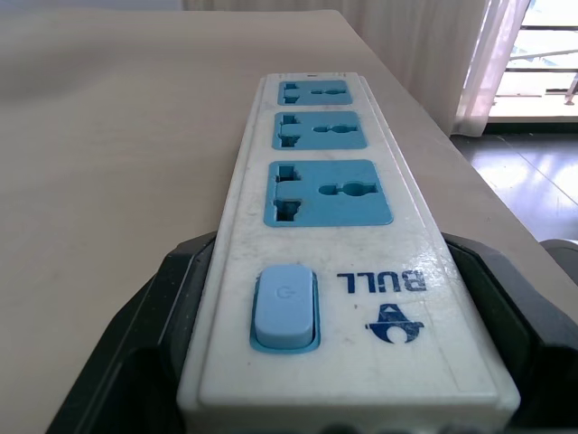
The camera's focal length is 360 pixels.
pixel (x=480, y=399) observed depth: 5.7 centimetres
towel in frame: NO
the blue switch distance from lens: 6.6 centimetres
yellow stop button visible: NO
